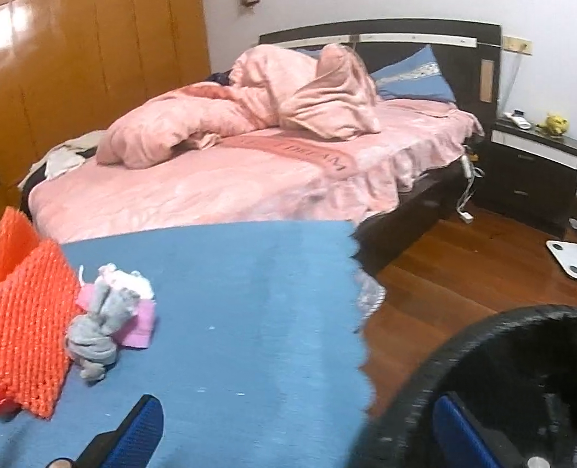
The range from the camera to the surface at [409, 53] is 1.80 m.
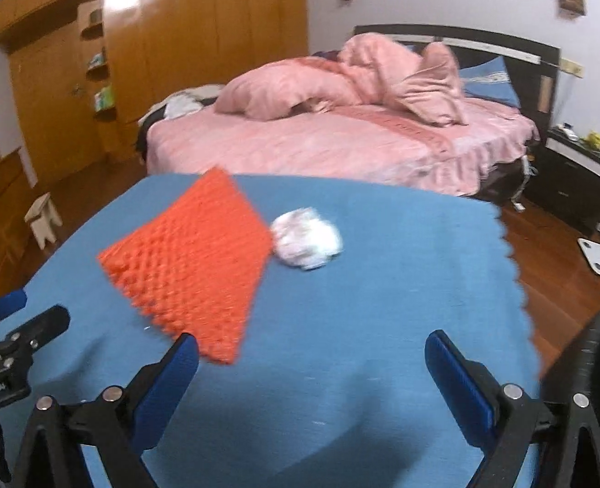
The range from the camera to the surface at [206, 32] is 2.24 m.
